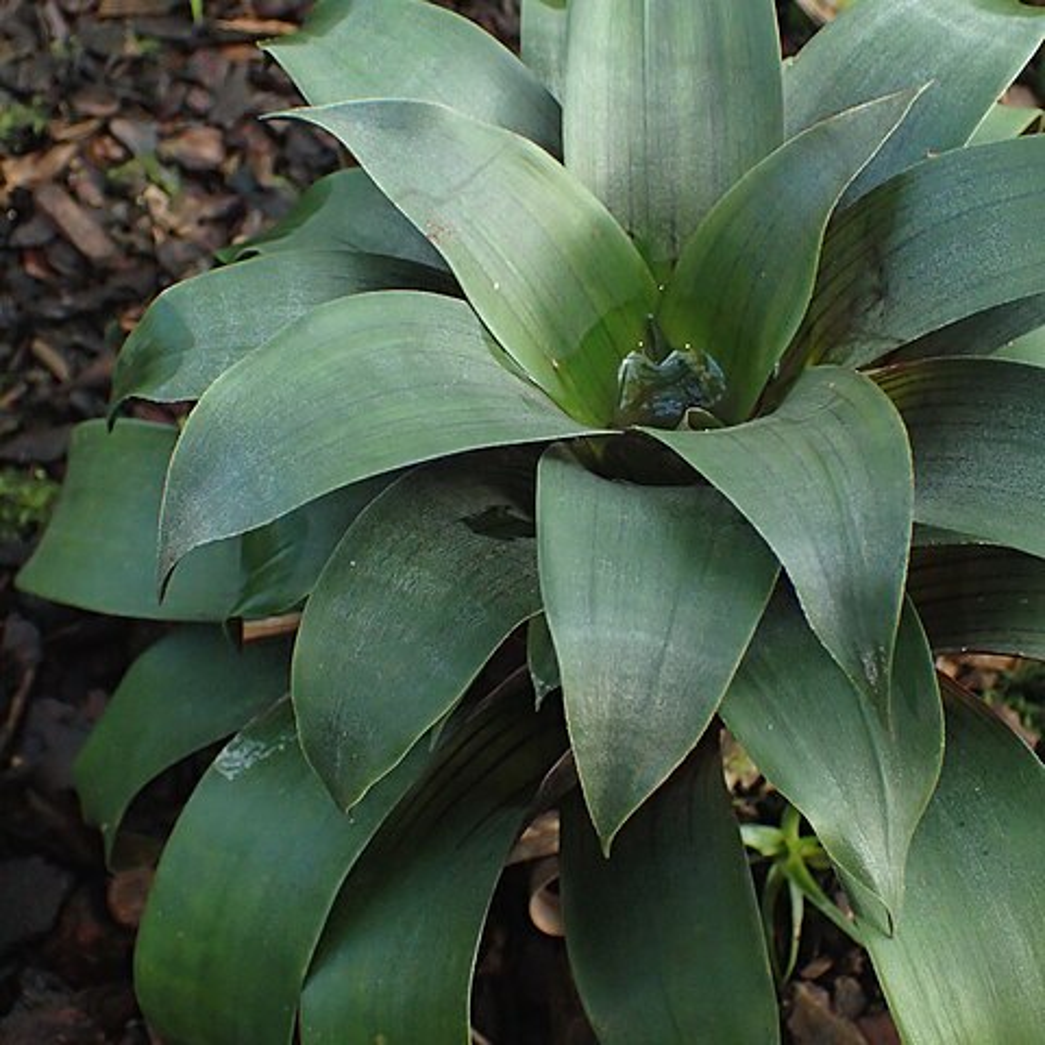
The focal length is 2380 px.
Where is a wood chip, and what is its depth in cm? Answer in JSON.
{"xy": [77, 225], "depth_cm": 133.7}
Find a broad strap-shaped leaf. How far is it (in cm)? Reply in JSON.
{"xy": [345, 414], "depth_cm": 83.7}
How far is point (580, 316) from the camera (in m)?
0.908
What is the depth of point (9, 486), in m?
1.251
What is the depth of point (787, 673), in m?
0.854
